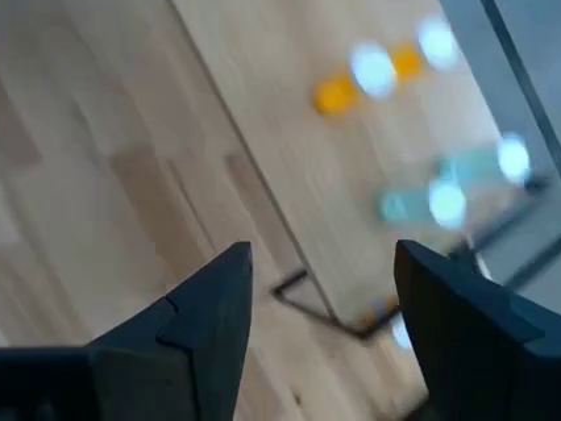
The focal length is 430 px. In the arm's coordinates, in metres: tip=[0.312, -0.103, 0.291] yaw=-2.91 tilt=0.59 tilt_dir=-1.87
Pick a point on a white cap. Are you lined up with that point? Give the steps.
White cap: pixel (370, 63)
Going straight down, the gripper lands at: (193, 247)
Offset right in the picture ≈ 0.067 m
Offset up in the picture ≈ 0.100 m
Picture right, in the arm's axes = (cos(yaw), sin(yaw)) = (cos(-2.91), sin(-2.91)) = (-0.973, -0.230)
Picture up, in the arm's axes = (-sin(yaw), cos(yaw)) = (0.230, -0.973)
Move = offset right * picture right + offset up * picture up = 0.067 * (-0.973, -0.230) + 0.100 * (0.230, -0.973) = (-0.042, -0.113) m
Target = tip + move = (0.312, -0.103) + (-0.042, -0.113) = (0.270, -0.216) m
Distance to move = sqrt((-0.042)^2 + (-0.113)^2) = 0.121 m
Lined up (within 0.02 m)? 0.121 >= 0.02, so no
